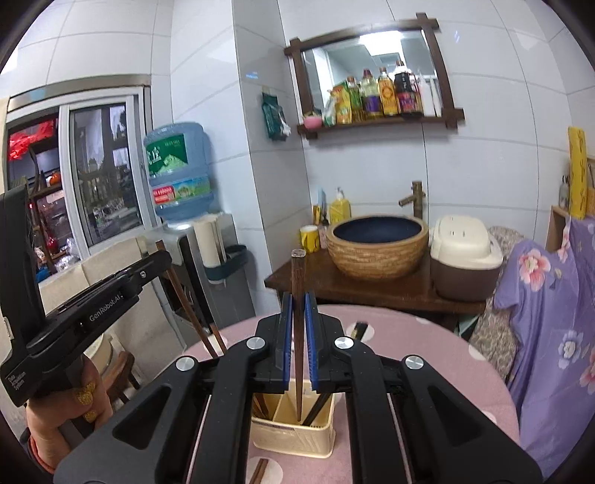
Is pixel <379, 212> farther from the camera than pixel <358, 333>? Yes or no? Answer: yes
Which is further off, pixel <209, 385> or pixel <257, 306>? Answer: Pixel <257, 306>.
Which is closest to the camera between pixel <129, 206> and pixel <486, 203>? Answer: Pixel <486, 203> is nearer.
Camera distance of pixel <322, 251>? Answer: Somewhere near 104.1 cm.
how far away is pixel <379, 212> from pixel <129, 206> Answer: Estimated: 118.7 cm.
